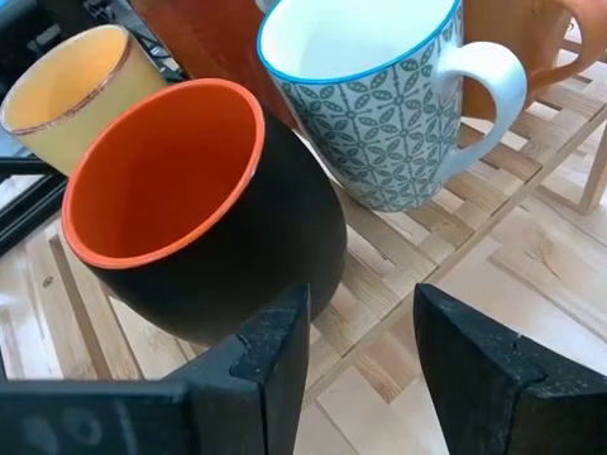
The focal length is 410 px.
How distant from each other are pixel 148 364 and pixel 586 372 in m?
0.24

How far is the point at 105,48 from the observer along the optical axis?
10.22 inches

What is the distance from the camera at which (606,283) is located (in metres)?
0.33

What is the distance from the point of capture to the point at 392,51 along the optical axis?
20.3 cm

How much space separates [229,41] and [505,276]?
300 mm

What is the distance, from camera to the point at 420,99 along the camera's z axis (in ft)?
0.52

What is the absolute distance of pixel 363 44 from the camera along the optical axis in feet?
0.68

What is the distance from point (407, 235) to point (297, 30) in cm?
12.1

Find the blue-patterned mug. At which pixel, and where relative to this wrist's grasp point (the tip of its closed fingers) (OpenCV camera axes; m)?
(371, 101), offset (0.009, -0.067, 0.046)

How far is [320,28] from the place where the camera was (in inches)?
7.93

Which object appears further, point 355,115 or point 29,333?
point 29,333

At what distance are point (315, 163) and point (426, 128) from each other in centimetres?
5.1

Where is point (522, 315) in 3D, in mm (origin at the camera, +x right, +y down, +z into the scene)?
(189, 76, 341)

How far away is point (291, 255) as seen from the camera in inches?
6.07

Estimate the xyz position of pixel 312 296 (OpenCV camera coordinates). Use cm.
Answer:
(0.4, 3.1, 18.2)

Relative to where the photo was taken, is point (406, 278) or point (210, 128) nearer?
point (210, 128)

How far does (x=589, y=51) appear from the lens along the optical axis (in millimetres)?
165

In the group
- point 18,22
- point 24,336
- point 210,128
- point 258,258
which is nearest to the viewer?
point 258,258
